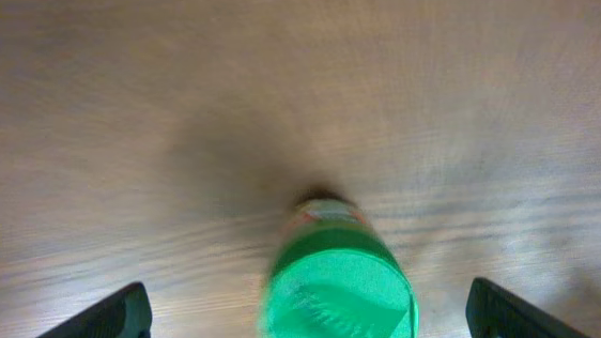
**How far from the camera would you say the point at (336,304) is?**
Roughly 5.4 in

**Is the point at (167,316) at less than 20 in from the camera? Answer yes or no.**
Yes

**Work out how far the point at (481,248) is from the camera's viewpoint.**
Roughly 8.7 in

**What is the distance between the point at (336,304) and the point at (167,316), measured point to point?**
Roughly 5.7 in

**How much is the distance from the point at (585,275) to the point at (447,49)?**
Roughly 7.0 in

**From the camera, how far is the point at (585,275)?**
Roughly 8.8 in

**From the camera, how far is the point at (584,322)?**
Roughly 9.0 in

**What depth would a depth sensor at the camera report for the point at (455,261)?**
Roughly 8.8 in

